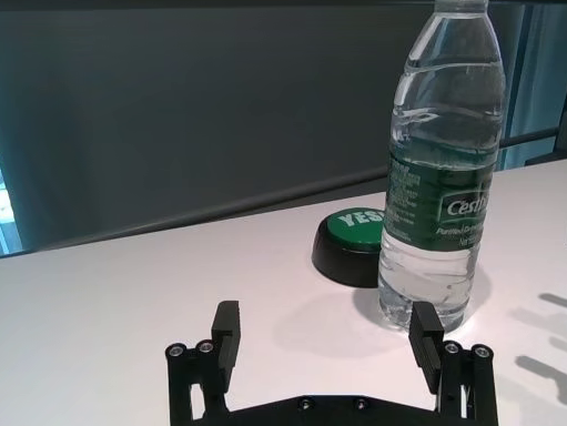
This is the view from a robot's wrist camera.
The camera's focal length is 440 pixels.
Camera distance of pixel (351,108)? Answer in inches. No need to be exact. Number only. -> 39
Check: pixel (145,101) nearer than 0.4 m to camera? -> no
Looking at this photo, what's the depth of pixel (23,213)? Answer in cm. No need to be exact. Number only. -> 80
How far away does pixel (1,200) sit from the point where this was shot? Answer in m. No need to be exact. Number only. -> 0.77
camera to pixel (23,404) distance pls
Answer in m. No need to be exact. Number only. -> 0.26
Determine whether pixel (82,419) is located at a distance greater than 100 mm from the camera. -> yes
